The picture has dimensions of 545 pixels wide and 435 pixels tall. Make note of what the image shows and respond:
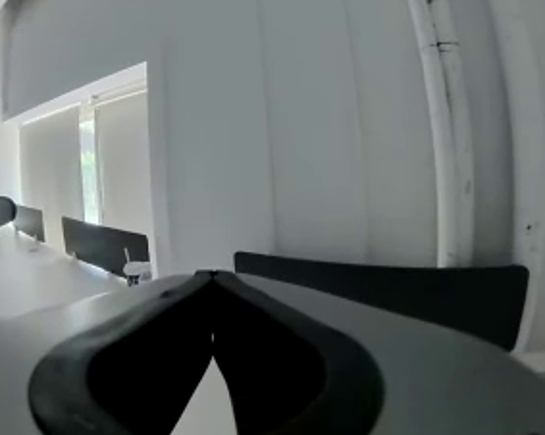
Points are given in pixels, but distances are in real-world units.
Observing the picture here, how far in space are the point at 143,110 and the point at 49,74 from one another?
958 millimetres

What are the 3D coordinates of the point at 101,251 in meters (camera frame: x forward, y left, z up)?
(1.350, 0.847, -0.211)

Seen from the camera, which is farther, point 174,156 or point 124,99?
point 124,99

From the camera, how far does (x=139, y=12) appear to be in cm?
103.6

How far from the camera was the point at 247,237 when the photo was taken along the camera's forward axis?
3.535 ft

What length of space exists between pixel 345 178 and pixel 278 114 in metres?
0.296

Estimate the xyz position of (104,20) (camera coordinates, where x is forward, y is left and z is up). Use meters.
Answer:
(1.139, 0.887, 1.026)

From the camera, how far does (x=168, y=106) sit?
108.9 cm

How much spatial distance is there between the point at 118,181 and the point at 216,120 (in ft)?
2.852

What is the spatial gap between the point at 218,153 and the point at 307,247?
1.496ft

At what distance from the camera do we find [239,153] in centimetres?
101.0

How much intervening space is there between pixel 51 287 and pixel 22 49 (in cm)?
212.5

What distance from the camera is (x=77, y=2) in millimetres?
1212

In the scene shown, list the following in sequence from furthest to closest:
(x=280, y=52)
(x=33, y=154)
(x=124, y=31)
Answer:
(x=33, y=154)
(x=124, y=31)
(x=280, y=52)

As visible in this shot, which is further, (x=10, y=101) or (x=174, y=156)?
(x=10, y=101)

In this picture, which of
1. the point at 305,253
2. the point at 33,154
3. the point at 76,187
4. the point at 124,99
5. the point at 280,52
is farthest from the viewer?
the point at 33,154

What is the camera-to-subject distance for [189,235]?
3.906 ft

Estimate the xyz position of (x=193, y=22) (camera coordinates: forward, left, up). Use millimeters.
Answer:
(944, 296, 766)

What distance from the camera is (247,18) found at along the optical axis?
0.859 meters

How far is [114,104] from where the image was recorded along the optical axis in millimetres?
1432

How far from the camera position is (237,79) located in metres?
0.939

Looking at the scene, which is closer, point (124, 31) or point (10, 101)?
point (124, 31)

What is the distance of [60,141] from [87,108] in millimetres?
462
